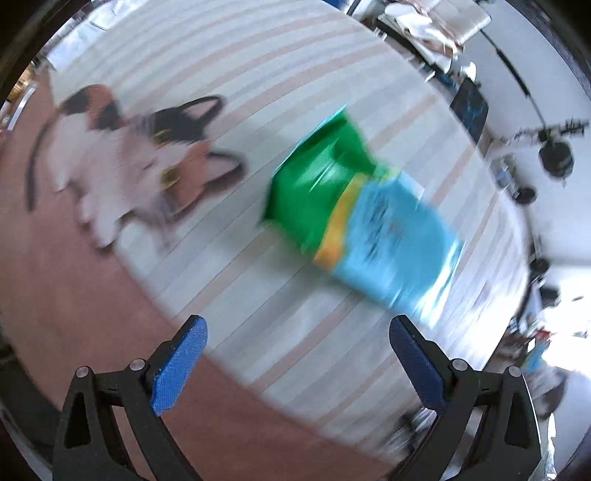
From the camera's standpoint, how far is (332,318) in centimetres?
26.5

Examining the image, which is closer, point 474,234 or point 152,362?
point 152,362

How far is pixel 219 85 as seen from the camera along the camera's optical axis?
0.803 feet

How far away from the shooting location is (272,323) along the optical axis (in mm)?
253

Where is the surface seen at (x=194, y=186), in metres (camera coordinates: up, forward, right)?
(0.072, 0.242, -0.118)

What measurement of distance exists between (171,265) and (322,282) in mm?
179

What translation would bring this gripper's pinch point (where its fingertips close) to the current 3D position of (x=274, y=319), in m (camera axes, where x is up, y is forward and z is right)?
(-0.049, 0.123, -0.023)

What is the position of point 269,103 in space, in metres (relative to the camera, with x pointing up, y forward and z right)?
(0.190, 0.254, -0.034)

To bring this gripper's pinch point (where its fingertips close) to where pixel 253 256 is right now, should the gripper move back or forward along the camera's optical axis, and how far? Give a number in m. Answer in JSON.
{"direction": "forward", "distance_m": 0.120}

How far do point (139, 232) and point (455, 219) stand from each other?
465mm

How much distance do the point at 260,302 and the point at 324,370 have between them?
0.125 m

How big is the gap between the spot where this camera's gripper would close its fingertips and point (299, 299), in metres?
0.131

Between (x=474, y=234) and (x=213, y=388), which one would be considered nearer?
(x=213, y=388)

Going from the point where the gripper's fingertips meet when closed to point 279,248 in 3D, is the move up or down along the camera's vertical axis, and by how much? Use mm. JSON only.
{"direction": "up", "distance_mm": 34}

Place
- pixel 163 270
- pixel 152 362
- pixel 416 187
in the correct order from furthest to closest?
pixel 416 187 > pixel 163 270 > pixel 152 362

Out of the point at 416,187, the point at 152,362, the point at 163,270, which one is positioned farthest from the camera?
the point at 416,187

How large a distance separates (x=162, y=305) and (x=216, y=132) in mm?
221

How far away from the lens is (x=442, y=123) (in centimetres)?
31.1

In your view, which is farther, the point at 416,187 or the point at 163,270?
the point at 416,187

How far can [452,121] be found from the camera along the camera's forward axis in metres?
0.317

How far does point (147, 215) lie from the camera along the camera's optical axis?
0.232 metres

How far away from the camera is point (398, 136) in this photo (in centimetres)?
29.0

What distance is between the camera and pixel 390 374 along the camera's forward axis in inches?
11.03

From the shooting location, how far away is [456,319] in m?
0.303

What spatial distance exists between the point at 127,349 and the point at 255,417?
199 mm

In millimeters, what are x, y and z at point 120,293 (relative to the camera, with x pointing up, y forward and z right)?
(-58, 221, -222)

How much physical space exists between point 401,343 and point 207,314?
8.37 inches
